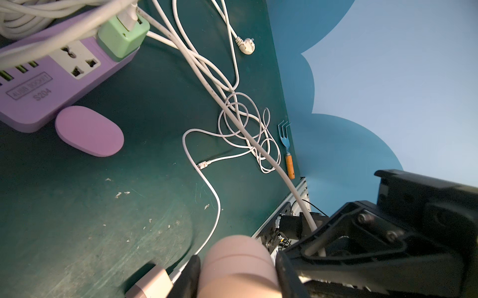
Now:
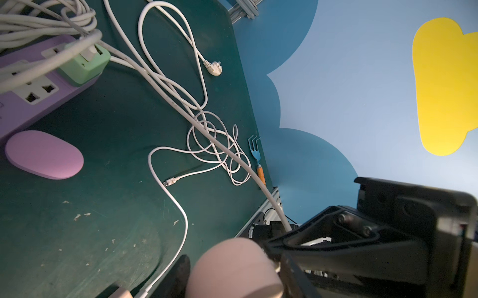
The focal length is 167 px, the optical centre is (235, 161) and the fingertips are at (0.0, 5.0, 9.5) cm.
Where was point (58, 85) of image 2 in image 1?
[100, 59]
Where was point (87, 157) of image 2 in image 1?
[126, 136]
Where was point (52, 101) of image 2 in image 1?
[95, 76]
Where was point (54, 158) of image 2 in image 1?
[97, 135]
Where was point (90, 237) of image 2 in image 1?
[130, 215]
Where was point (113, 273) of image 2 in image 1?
[150, 251]
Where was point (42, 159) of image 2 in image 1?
[87, 136]
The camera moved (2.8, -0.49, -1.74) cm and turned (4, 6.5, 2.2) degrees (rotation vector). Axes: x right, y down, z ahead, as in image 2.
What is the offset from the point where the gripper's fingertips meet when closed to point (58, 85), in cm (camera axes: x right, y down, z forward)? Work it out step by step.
Match in image 1: (100, 59)
Lens distortion: small, but non-square pixels can throw off triangulation
Estimated depth ≈ 18.8 cm
Right of the camera ≈ -19.9 cm
Down from the camera ≈ -8.2 cm
From the fingertips = (right, down, depth) - fingertips = (-19.9, -8.2, 18.8) - (0.0, 5.0, 9.5) = (-19.9, -13.2, 9.3) cm
Between the fingers? no
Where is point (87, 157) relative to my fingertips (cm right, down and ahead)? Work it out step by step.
Match in image 1: (126, 136)
Lens distortion: small
With the camera's turn undone = (126, 136) rotated by (-4, -6.5, -2.2) degrees = (97, 151)
Parallax in x = 97 - 87 = 10 px
Pixels from centre = 97 - 235 = -138 px
Depth = (focal length · move right - pixels from centre · move ahead) / parallax = (167 · 2.8 - (-138) · (-1.74)) / 10 = (467.6 - 240.12) / 10 = 227.48 / 10 = 22.7 cm
Right of the camera = (x - centre x) · depth / focal length = (87 - 235) · 22.7 / 167 = -20.1 cm
Down from the camera = (y - centre y) · depth / focal length = (157 - 161) · 22.7 / 167 = -0.5 cm
From the fingertips = (right, down, depth) - fingertips = (-20.1, -0.5, 22.7) - (0.0, 5.0, 9.5) = (-20.1, -5.5, 13.2) cm
Between the fingers? no
